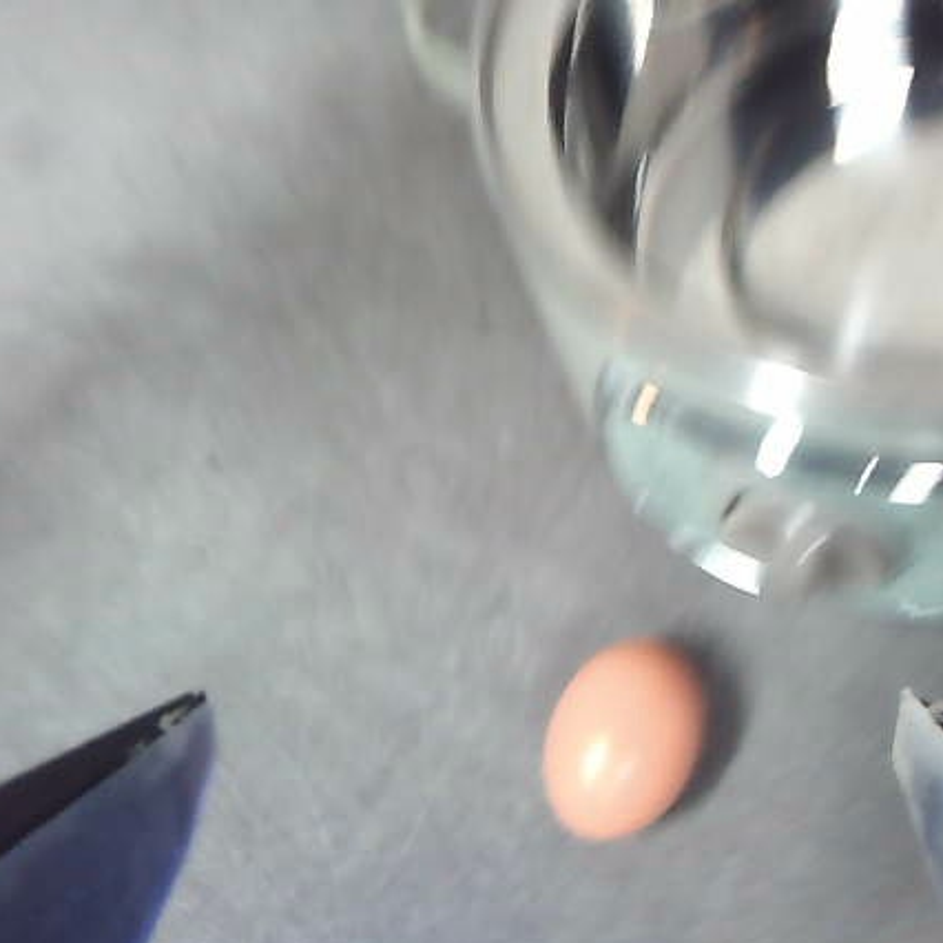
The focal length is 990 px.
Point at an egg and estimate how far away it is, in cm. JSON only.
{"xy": [627, 740], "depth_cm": 27.3}
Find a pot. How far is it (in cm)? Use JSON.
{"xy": [915, 554], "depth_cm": 22.4}
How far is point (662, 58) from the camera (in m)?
0.28
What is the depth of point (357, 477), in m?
0.37
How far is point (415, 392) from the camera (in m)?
0.38
